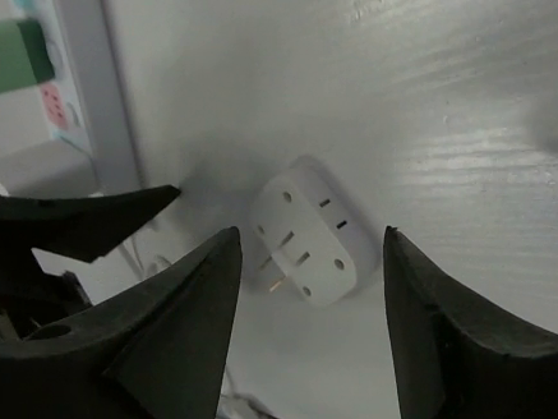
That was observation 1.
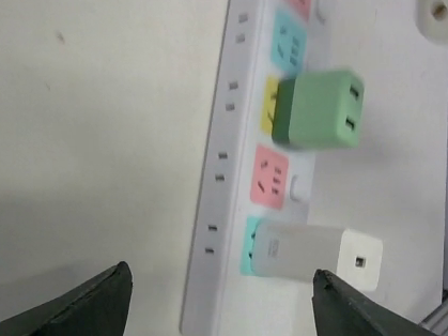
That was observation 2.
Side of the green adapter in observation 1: left.
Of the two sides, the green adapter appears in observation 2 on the right.
